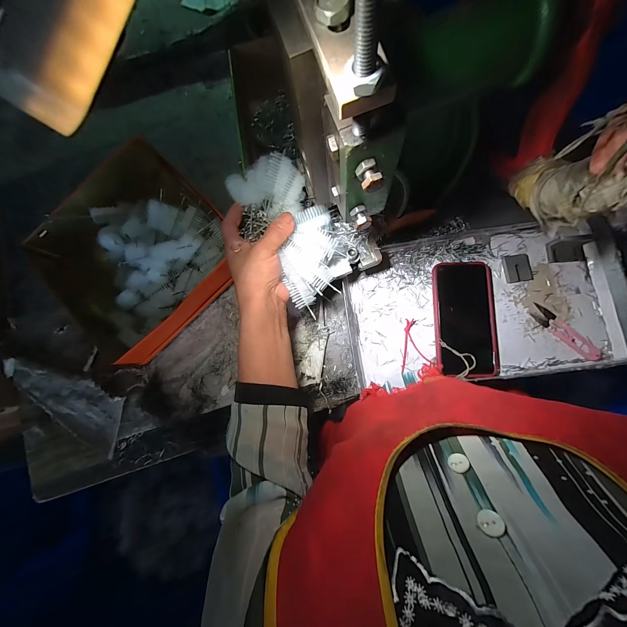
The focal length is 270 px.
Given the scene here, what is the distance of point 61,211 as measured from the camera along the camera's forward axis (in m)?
0.42

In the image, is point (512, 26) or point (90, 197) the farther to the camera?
point (90, 197)

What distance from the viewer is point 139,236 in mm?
409

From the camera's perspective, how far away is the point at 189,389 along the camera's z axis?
0.42 meters

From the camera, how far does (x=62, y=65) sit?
0.06m

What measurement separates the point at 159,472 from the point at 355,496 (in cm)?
73.8

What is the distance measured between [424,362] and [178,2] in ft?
2.68

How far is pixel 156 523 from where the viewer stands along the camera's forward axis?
0.68m

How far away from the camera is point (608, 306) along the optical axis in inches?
14.37

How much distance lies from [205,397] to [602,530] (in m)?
0.42

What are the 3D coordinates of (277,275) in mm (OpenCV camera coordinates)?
(-40, -42, 297)

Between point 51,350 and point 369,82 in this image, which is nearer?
point 369,82

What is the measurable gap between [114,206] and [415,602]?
57.9cm

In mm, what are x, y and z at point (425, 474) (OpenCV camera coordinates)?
(75, 108, 181)

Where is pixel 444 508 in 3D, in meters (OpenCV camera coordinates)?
(0.079, 0.117, 0.161)

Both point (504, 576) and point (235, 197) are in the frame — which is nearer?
point (504, 576)

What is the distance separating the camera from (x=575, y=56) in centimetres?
19.4

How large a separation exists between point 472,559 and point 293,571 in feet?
0.34

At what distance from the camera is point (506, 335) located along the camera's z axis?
15.03 inches

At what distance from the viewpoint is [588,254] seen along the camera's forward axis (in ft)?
1.24

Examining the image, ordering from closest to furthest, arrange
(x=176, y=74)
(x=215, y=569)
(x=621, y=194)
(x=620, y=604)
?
(x=620, y=604) < (x=621, y=194) < (x=215, y=569) < (x=176, y=74)

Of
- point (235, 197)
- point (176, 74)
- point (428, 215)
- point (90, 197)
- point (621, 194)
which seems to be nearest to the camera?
point (621, 194)

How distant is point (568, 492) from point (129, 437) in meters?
0.52
